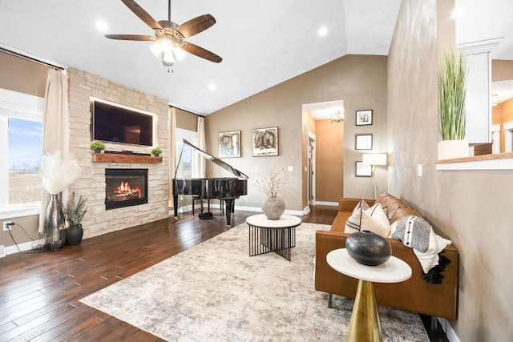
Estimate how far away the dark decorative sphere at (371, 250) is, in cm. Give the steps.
Opposite edges: (345, 247), (391, 247)
True span ≈ 24.6 cm
Apparent span = 391 - 345 = 46 px
Focal length ≈ 220 px
Distance = focal length * true span / apparent span = 220 * 24.6 / 46 = 117.7 cm
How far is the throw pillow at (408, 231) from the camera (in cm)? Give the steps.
Opposite edges: (390, 234), (430, 234)
True span ≈ 27.6 cm
Apparent span = 430 - 390 = 40 px
Distance = focal length * true span / apparent span = 220 * 27.6 / 40 = 151.8 cm
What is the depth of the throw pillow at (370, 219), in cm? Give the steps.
Opposite edges: (345, 225), (390, 225)
True span ≈ 37.7 cm
Apparent span = 390 - 345 = 45 px
Distance = focal length * true span / apparent span = 220 * 37.7 / 45 = 184.3 cm
